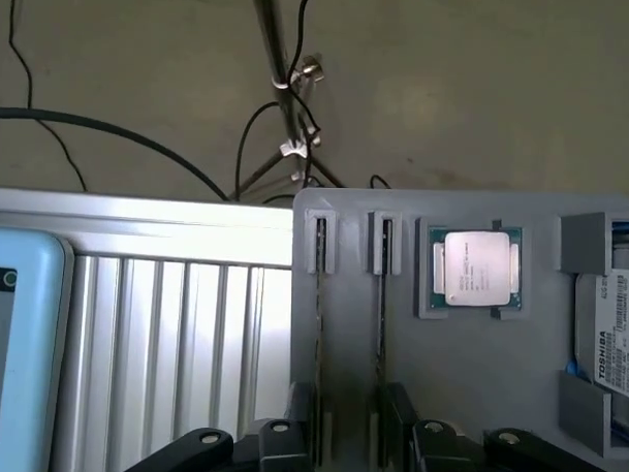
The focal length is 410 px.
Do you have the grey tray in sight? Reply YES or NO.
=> YES.
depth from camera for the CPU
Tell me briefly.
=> Estimated at 22.9 cm.
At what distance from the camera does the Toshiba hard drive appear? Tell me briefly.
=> 20.3 cm or so.
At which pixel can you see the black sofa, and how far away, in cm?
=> I don't see a black sofa.
